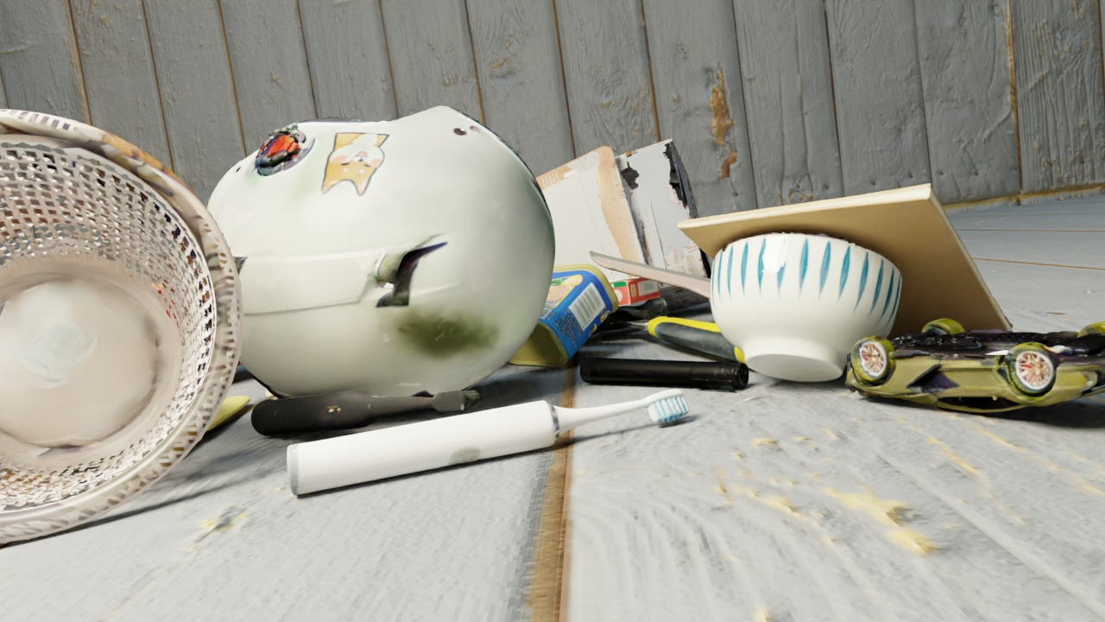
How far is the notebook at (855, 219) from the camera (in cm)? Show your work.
Edge pixels: (679, 223), (1011, 326)
Actual size ≈ 23.0 cm
Apparent size = √((1011 − 679)² + (326 − 223)²) = 348 px
Focal length ≈ 790 px
Distance = focal length × actual size ÷ apparent size = 790 × 23.0 ÷ 348 = 52.2 cm
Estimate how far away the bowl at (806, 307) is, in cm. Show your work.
Edge pixels: (709, 299), (900, 299)
Actual size ≈ 12.1 cm
Apparent size = 900 − 709 = 191 px
Distance = focal length × actual size ÷ apparent size = 790 × 12.1 ÷ 191 = 50.0 cm
